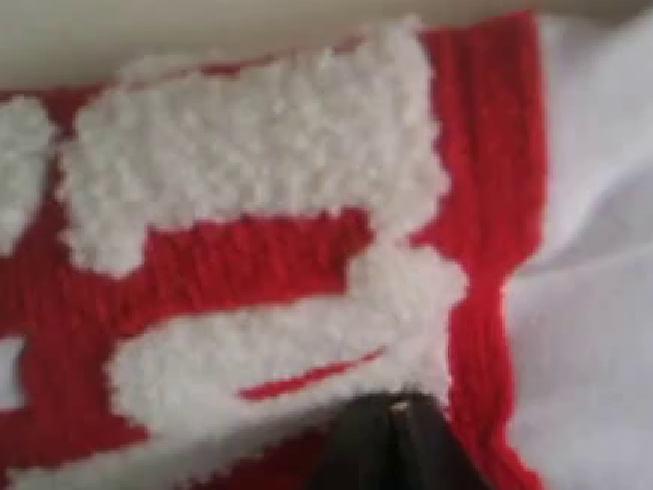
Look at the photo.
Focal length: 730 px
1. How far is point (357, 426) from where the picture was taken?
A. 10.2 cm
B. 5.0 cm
A.
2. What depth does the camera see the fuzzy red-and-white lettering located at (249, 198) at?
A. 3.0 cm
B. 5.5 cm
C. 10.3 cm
C.
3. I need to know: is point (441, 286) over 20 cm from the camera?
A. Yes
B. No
B.
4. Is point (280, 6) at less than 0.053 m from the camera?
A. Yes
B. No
B.
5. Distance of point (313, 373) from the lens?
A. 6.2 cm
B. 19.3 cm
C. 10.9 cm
C.
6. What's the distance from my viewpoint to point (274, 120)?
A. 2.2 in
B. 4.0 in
B.
